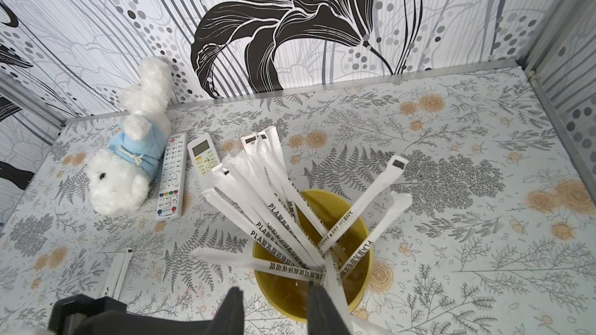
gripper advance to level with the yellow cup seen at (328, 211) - 0.162 m.
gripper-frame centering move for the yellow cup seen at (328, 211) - 0.056 m to the right; 0.087 m down.
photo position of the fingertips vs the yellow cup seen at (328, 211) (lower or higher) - Lower.
